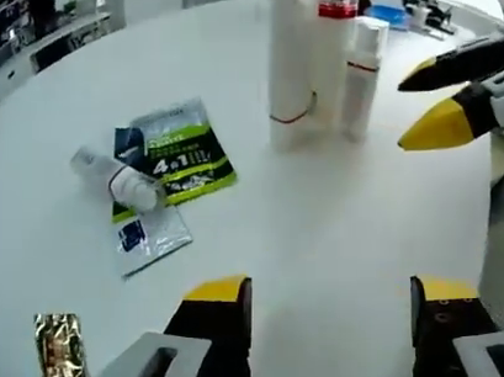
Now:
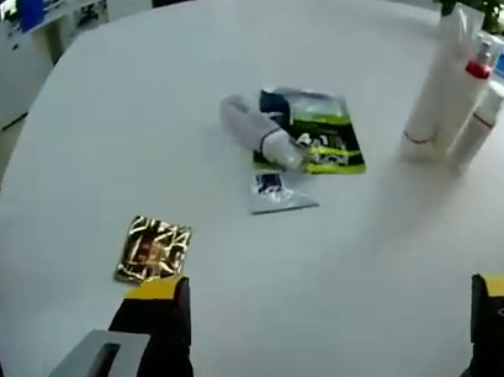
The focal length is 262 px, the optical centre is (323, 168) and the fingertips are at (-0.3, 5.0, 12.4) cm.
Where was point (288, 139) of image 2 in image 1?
[136, 176]
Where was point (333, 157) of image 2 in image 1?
[196, 176]
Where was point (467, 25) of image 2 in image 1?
out of view
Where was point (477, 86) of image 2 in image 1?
[341, 29]
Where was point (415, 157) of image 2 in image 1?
[295, 139]
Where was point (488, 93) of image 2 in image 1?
[358, 31]
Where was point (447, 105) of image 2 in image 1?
[311, 64]
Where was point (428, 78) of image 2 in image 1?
[272, 38]
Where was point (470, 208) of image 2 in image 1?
[382, 174]
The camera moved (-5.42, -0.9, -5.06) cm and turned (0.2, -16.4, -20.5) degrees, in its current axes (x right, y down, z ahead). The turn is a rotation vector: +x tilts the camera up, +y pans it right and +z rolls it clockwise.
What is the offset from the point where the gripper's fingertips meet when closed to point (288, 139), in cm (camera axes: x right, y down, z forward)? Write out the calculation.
Same point in image 1: (136, 176)
Lens distortion: too large to triangulate
Depth: about 25.4 cm
Right of the camera = (x - centre x) * depth / focal length = (288 - 323) * 25.4 / 262 = -3.4 cm
Down from the camera = (y - centre y) * depth / focal length = (139 - 168) * 25.4 / 262 = -2.8 cm
From the fingertips = (right, down, depth) - fingertips = (-3.4, -2.8, 25.4) - (-0.3, 5.0, 12.4) = (-3.1, -7.8, 13.0) cm
Between the fingers? no
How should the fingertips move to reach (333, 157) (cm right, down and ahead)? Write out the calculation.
Same point in image 1: (196, 176)
Lens distortion: too large to triangulate
Depth: about 28.2 cm
Right of the camera = (x - centre x) * depth / focal length = (333 - 323) * 28.2 / 262 = 1.1 cm
Down from the camera = (y - centre y) * depth / focal length = (157 - 168) * 28.2 / 262 = -1.2 cm
From the fingertips = (right, down, depth) - fingertips = (1.1, -1.2, 28.2) - (-0.3, 5.0, 12.4) = (1.4, -6.2, 15.8) cm
Between the fingers? no
